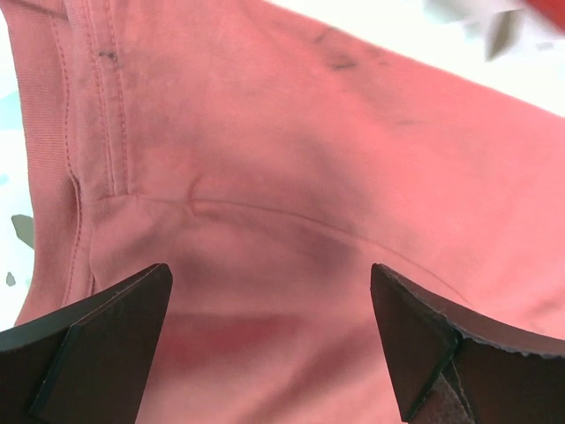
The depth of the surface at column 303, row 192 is 160mm.
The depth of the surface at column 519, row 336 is 73mm.
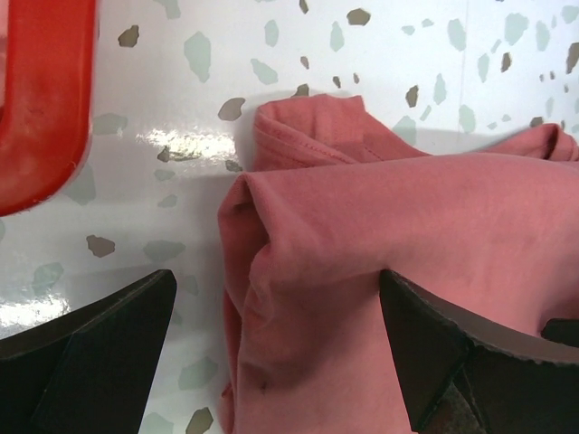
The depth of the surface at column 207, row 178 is 159mm.
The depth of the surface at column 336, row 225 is 130mm.
